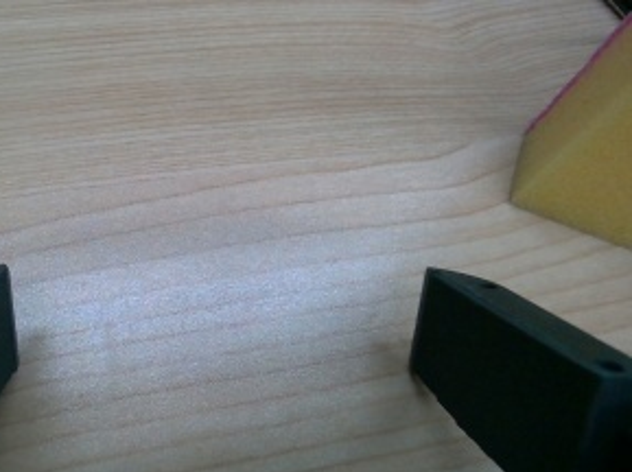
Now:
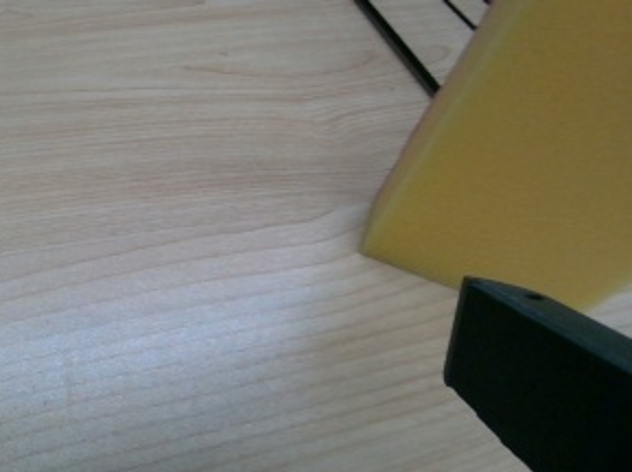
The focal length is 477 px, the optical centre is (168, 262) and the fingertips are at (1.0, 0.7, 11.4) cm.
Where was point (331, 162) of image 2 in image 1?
[461, 81]
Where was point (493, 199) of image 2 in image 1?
out of view
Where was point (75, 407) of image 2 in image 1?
[120, 402]
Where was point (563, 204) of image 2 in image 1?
out of view
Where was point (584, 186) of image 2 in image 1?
out of view
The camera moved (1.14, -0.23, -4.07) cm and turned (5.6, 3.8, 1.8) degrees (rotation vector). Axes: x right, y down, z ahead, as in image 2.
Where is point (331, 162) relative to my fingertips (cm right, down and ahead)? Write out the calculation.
Same point in image 1: (461, 81)
Lens distortion: small
Without the rotation = (461, 81) rotated by (-5.6, -3.8, -1.8) degrees = (406, 130)
Shift in x = 406 - 331 = 75 px
Pixels from centre = 406 - 168 = 238 px
Depth = (focal length * move right - pixels from centre * move ahead) / shift = (477 * 1.14 - 238 * (-4.07)) / 75 = (543.78 - (-968.66)) / 75 = 1512.44 / 75 = 20.2 cm
Right of the camera = (x - centre x) * depth / focal length = (331 - 168) * 20.2 / 477 = 6.9 cm
Down from the camera = (y - centre y) * depth / focal length = (162 - 262) * 20.2 / 477 = -4.2 cm
Offset = (right, down, depth) - fingertips = (6.9, -4.2, 20.2) - (1.0, 0.7, 11.4) = (5.9, -4.9, 8.8) cm
Would the fingertips close on that exact spot? no
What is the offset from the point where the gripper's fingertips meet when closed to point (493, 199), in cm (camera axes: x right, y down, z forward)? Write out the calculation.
Same point in image 1: out of view, so can't triangulate
Estimated depth ~ 13.2 cm
Right of the camera = (x - centre x) * depth / focal length = (493 - 168) * 13.2 / 477 = 9.0 cm
Down from the camera = (y - centre y) * depth / focal length = (199 - 262) * 13.2 / 477 = -1.7 cm
Offset = (right, down, depth) - fingertips = (9.0, -1.7, 13.2) - (1.0, 0.7, 11.4) = (8.0, -2.4, 1.8) cm
Would the fingertips close on that exact spot? no
